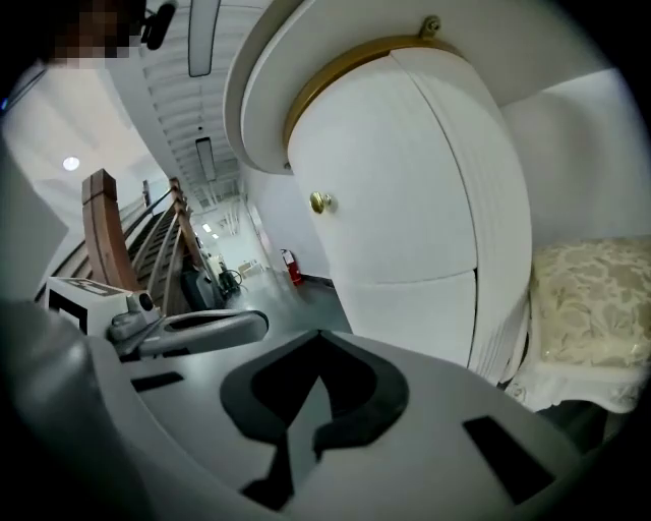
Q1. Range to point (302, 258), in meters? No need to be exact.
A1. 1.80 m

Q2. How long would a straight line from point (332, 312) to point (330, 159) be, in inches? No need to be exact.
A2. 41 in

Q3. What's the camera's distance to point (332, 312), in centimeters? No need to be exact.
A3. 105 cm

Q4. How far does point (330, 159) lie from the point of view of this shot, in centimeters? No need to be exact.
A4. 15 cm

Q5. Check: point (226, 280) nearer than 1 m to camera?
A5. Nope

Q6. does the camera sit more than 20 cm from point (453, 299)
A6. Nope

